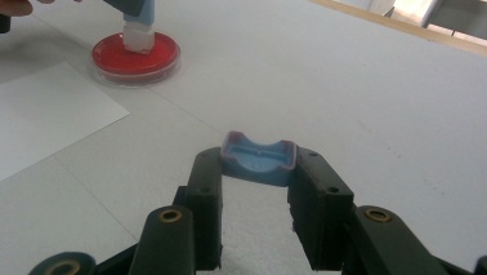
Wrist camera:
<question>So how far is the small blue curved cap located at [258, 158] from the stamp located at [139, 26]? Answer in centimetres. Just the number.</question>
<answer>20.4</answer>
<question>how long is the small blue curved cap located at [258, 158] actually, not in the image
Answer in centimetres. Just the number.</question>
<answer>2.2</answer>
